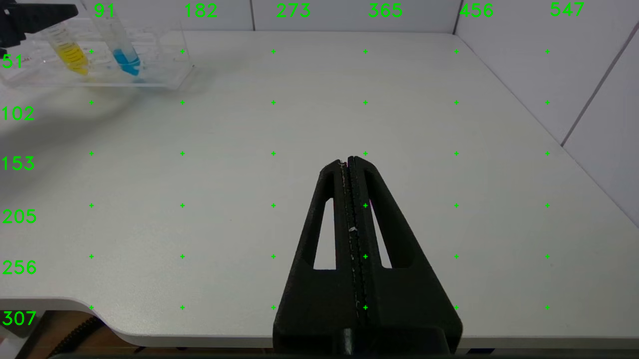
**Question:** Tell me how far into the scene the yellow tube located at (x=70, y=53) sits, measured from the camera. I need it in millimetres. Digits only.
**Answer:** 452

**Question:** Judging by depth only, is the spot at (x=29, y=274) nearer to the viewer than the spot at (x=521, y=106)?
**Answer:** yes

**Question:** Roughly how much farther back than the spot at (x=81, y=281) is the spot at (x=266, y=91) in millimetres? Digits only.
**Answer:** 236

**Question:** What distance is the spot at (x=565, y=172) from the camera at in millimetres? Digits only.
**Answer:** 368

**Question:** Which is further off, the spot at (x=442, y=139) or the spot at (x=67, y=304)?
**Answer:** spot at (x=442, y=139)

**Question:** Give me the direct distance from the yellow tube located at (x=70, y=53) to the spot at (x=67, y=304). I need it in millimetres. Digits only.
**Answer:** 373

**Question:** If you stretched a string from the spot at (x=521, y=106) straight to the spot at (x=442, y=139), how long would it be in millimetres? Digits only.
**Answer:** 167

